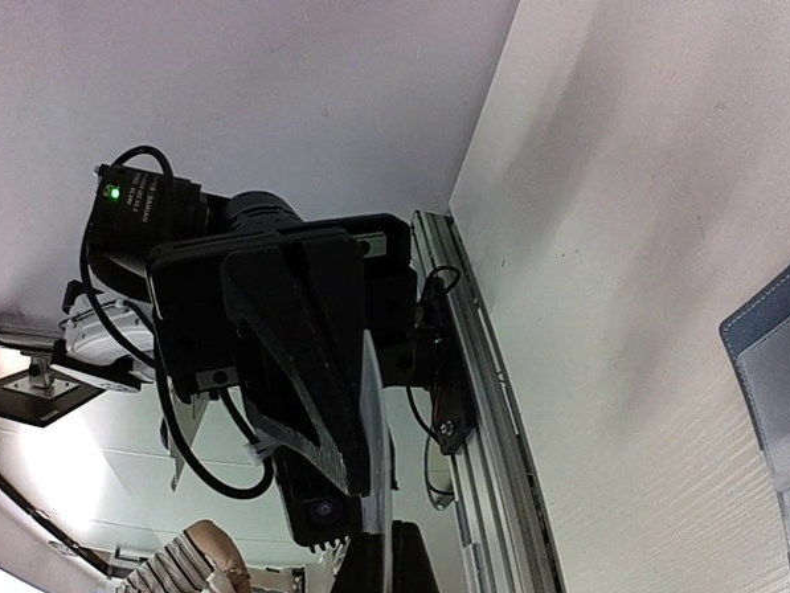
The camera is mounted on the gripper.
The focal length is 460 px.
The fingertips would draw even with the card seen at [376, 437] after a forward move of 1.9 centimeters.
